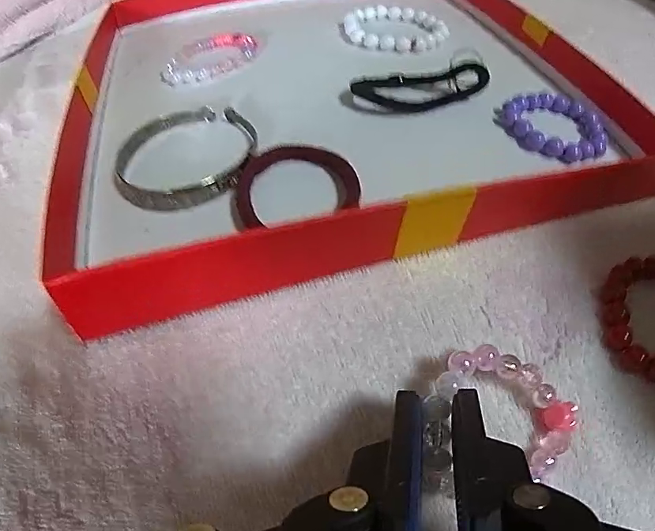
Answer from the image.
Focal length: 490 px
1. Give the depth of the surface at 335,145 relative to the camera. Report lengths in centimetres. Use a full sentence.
The estimated depth of the surface at 335,145 from the camera is 20.4 centimetres.
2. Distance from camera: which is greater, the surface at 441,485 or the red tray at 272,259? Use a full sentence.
Ranking the surface at 441,485 and the red tray at 272,259 by depth, the farther comes out as the red tray at 272,259.
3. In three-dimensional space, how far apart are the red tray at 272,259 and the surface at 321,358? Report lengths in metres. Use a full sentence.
The real-world distance between the red tray at 272,259 and the surface at 321,358 is approximately 0.033 metres.
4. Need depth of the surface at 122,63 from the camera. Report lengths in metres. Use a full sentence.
Measured from the camera, the surface at 122,63 is 0.269 metres away.
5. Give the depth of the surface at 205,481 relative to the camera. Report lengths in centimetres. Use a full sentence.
The estimated depth of the surface at 205,481 from the camera is 12.3 centimetres.
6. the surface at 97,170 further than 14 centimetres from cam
yes
